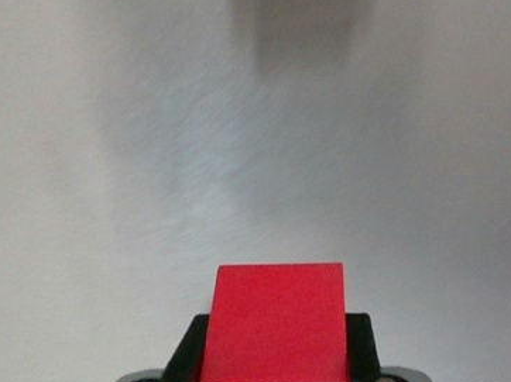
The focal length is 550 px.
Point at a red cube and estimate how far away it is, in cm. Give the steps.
Position in the image: (278, 344)
Opposite edges: (203, 356), (347, 353)
Size in pixels = sqrt((347 - 203)^2 + (356 - 353)^2) = 144 px
True size: about 3.6 cm
Distance from the camera = focal length * true size / size in pixels = 550 * 3.6 / 144 = 13.8 cm
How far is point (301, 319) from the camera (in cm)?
14.5
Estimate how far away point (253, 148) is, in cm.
23.9
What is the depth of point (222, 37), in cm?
20.9
